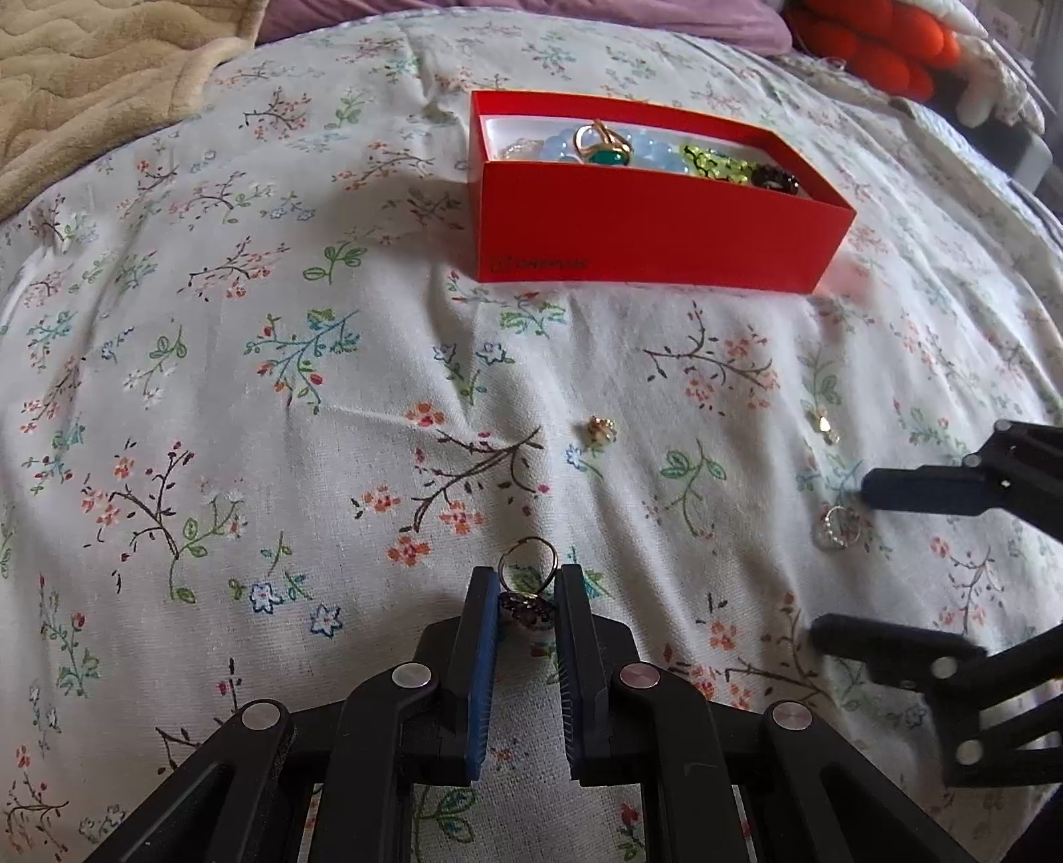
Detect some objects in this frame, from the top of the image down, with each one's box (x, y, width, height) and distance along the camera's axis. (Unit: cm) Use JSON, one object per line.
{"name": "red box", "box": [469, 91, 387, 202], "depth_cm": 17.8}
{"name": "light blue bead bracelet", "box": [539, 121, 153, 54], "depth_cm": 18.9}
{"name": "small gold earring", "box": [587, 415, 30, 28], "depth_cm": 16.4}

